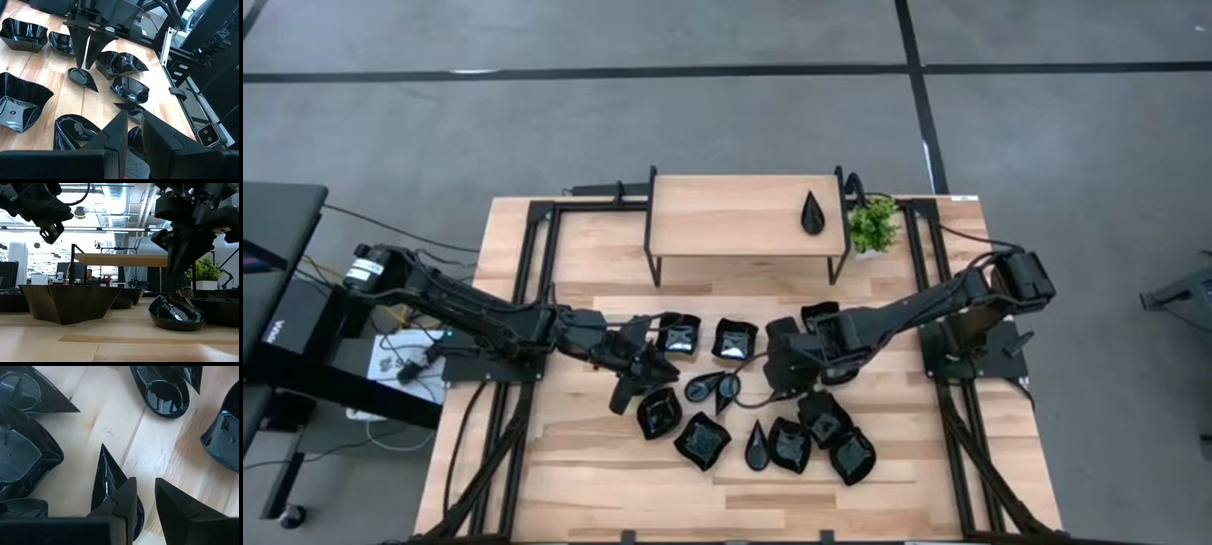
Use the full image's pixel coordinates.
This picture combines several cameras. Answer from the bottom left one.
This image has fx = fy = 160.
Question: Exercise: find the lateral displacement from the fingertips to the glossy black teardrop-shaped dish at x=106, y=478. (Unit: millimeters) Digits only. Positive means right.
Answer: -31

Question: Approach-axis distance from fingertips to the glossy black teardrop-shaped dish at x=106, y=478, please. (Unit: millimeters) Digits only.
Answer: 30

